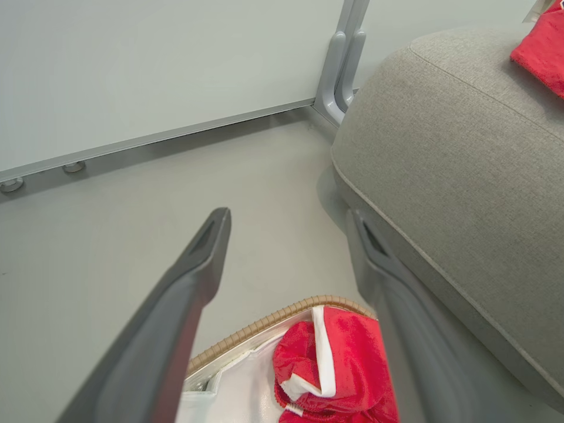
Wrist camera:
| the spot at pixel (497, 124) depth value | 0.30 m |
| measured distance the spot at pixel (446, 24) to the spot at pixel (497, 124) | 0.71 m |
| more distant: the spot at pixel (74, 303) or the spot at pixel (550, 161) | the spot at pixel (74, 303) |
| the spot at pixel (277, 399) camera range | 0.33 m |
| farther of the spot at pixel (477, 17) and the spot at pixel (505, 392) | the spot at pixel (477, 17) |
| d(the spot at pixel (74, 303), the spot at pixel (505, 392)) | 0.64 m |
